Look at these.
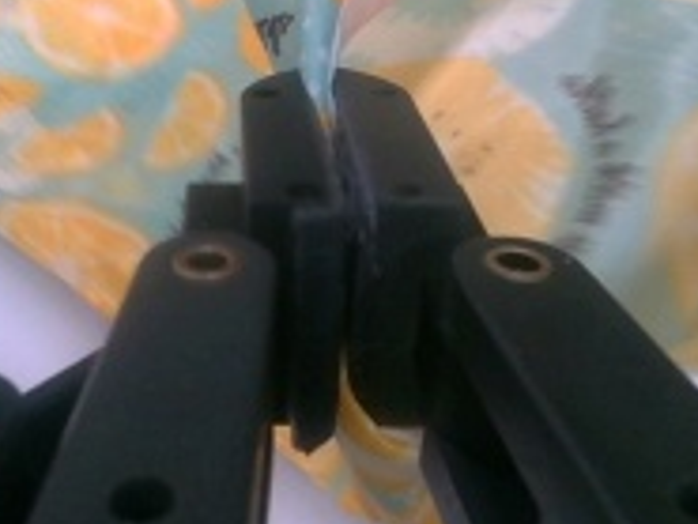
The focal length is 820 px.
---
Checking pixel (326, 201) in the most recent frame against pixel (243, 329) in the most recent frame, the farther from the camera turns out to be pixel (326, 201) in the most recent frame.
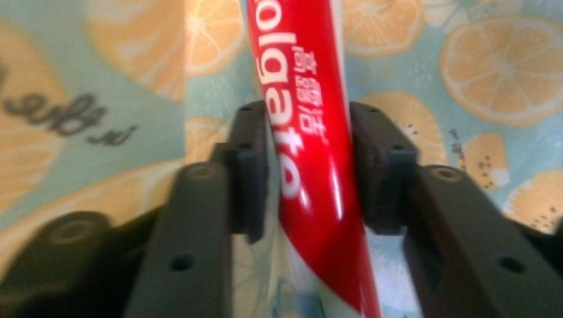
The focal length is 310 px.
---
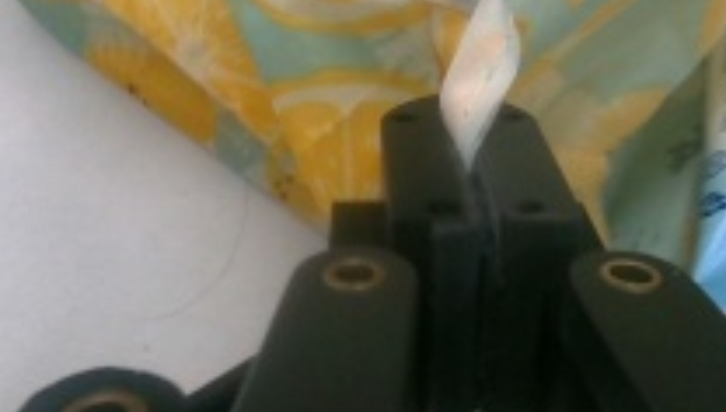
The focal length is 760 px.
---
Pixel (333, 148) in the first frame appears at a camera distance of 105 millimeters.
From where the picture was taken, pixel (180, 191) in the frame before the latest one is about 69 millimeters away.
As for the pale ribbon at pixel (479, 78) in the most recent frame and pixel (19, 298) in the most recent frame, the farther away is pixel (19, 298) in the most recent frame.
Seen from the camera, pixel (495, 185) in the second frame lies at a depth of 119 millimeters.
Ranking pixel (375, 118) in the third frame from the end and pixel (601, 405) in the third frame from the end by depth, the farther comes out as pixel (375, 118) in the third frame from the end.
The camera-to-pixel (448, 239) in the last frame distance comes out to 84 millimeters.
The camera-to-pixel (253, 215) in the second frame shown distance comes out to 88 millimeters.
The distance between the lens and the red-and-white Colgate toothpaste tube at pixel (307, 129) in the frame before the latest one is 85 millimeters.
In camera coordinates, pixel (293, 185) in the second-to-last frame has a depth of 88 millimeters.
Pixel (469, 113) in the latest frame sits 105 millimeters from the camera.
